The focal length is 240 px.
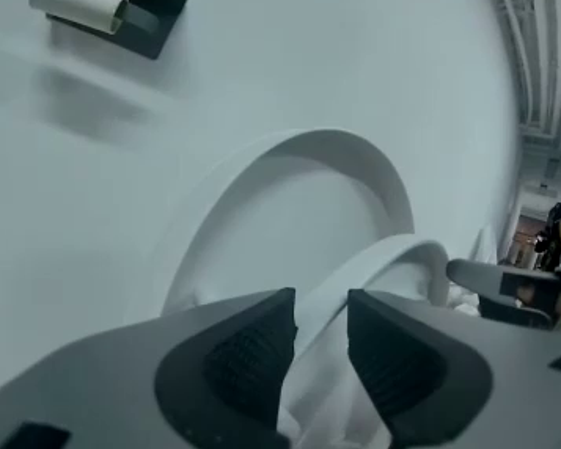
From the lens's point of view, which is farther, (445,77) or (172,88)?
(445,77)

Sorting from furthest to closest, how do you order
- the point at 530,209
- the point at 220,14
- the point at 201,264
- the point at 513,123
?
the point at 530,209 > the point at 513,123 > the point at 220,14 > the point at 201,264

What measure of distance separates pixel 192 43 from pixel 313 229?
0.307 meters

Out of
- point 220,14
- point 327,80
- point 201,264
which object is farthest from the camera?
point 327,80

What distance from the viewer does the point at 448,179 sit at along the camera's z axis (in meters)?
0.886

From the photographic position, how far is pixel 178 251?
0.145 m

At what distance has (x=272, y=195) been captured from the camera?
0.203 metres

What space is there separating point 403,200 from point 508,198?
3.547m

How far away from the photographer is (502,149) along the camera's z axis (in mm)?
1485

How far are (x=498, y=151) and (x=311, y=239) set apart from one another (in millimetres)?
2199

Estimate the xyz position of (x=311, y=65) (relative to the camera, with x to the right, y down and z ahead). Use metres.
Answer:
(0.052, -0.297, 0.377)

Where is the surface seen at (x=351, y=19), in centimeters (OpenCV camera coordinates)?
(14.1, -43.8, 37.6)

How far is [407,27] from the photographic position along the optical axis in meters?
0.469

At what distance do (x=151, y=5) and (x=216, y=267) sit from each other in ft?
1.088

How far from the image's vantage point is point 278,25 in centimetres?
31.7

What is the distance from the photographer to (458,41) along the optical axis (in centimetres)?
64.0

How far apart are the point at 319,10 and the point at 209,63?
0.253 m

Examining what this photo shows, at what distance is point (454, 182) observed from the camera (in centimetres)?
94.4

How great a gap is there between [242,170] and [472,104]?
1.338 m

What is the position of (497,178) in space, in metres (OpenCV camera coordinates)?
(1.919, -0.336, 1.568)

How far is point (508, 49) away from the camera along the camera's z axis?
1.130 m

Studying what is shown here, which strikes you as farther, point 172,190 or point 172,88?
point 172,190
